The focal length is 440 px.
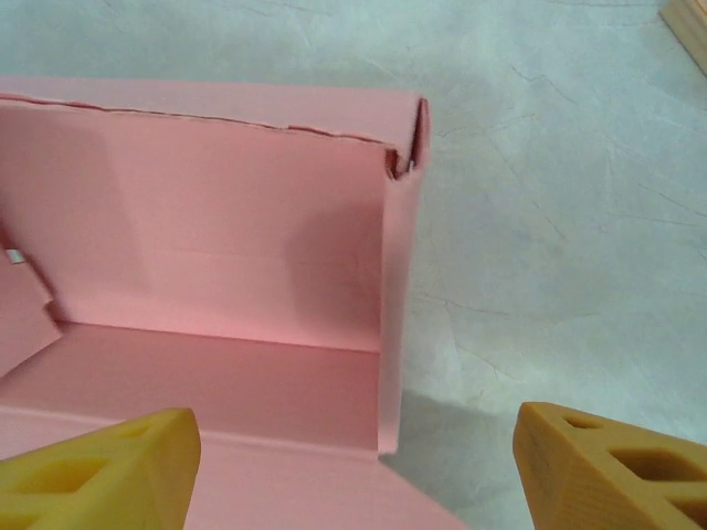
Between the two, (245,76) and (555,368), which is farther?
(245,76)

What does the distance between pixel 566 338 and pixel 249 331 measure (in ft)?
0.421

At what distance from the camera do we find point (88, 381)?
164 mm

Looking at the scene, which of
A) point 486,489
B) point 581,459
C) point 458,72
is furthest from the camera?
point 458,72

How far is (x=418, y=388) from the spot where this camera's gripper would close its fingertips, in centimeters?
8.7

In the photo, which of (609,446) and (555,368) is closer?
(609,446)

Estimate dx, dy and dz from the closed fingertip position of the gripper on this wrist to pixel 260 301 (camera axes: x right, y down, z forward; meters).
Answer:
(-0.035, -0.022, 0.073)

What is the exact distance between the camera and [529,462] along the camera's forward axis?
87mm

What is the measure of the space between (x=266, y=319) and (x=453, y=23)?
0.509 ft

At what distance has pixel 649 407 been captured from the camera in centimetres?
17.0

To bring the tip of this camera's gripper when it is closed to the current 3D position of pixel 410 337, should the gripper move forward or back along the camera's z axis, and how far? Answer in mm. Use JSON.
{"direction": "forward", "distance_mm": 84}

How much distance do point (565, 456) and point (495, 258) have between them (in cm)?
11.6

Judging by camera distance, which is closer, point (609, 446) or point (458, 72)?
point (609, 446)

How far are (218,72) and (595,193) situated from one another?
175 millimetres

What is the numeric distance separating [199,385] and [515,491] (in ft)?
0.422

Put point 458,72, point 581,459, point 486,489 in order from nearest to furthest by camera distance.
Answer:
1. point 581,459
2. point 486,489
3. point 458,72

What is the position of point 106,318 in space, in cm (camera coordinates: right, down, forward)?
(-10.1, 2.2, 18.0)

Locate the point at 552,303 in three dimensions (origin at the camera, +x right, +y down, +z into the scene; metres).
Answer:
(0.084, 0.015, 0.177)

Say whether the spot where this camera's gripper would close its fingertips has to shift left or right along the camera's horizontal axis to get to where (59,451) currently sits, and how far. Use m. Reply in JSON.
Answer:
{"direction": "left", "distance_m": 0.050}

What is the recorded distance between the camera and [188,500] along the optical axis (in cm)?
9.0

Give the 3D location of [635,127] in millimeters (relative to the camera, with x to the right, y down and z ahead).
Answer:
(124, -60, 186)

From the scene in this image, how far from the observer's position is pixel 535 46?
19.2 centimetres

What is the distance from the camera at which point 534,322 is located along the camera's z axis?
0.578ft

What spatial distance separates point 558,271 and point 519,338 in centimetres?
3.2

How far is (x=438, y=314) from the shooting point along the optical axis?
17.8cm

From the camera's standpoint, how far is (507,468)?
0.169 metres

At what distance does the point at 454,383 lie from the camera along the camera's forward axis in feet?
0.571
